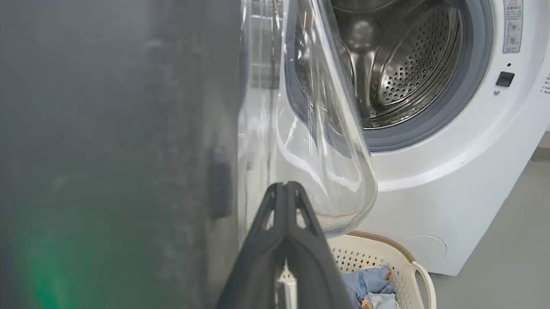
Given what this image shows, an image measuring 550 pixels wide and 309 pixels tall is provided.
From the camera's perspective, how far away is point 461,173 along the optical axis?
512 mm

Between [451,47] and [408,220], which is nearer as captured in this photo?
[451,47]

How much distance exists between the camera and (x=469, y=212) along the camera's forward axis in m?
0.552

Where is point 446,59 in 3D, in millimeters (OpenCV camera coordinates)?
(276, -153, 450)

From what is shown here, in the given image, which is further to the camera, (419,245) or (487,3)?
(419,245)

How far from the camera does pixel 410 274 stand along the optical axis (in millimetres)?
522

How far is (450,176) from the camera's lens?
0.518m

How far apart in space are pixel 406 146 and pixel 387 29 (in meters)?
0.207

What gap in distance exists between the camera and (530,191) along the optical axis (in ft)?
3.288

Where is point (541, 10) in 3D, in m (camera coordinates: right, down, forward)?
(0.372, -0.201, 0.369)

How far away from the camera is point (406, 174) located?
546 millimetres

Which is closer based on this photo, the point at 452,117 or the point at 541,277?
the point at 452,117

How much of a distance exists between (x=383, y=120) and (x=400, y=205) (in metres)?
0.174

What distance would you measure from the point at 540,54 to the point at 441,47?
13.6cm

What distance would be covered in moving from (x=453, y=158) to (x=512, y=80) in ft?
0.515

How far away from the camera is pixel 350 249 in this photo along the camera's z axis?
0.598m

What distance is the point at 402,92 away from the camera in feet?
1.652
